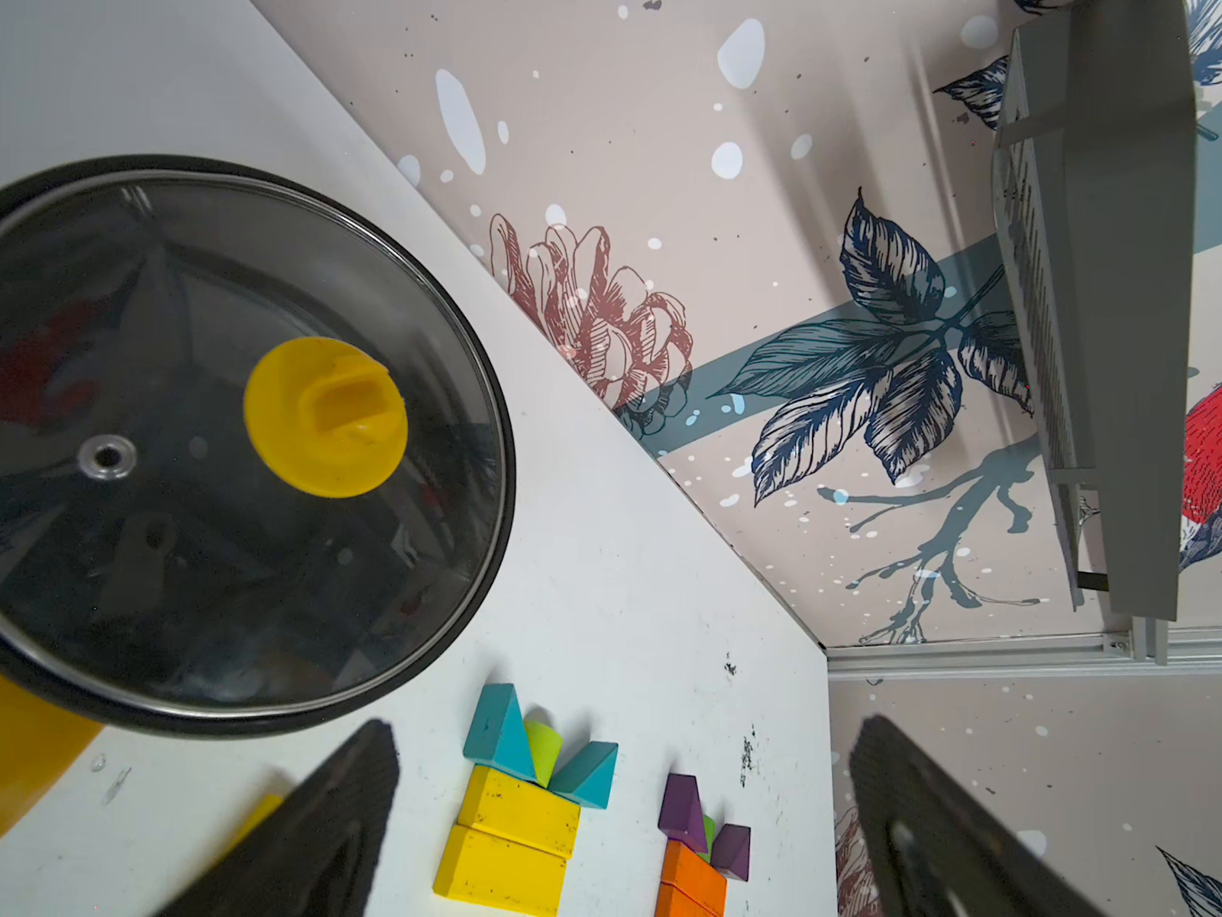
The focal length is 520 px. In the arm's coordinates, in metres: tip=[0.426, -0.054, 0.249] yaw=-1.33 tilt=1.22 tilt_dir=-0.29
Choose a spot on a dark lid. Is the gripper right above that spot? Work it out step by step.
Dark lid: at (180, 594)
Going straight down, the gripper lands at: (322, 737)
Offset right in the picture ≈ -0.046 m
Offset up in the picture ≈ 0.031 m
Picture right, in the arm's axes = (cos(yaw), sin(yaw)) = (cos(-1.33), sin(-1.33)) = (0.238, -0.971)
Picture up, in the arm's axes = (-sin(yaw), cos(yaw)) = (0.971, 0.238)
Move = offset right × picture right + offset up × picture up = -0.046 × (0.238, -0.971) + 0.031 × (0.971, 0.238) = (0.019, 0.052) m
Goal = tip + move = (0.426, -0.054) + (0.019, 0.052) = (0.445, -0.002) m
Distance to move = √(0.019² + 0.052²) = 0.055 m
Lined up (within 0.02 m)? 0.055 ≥ 0.02, so no
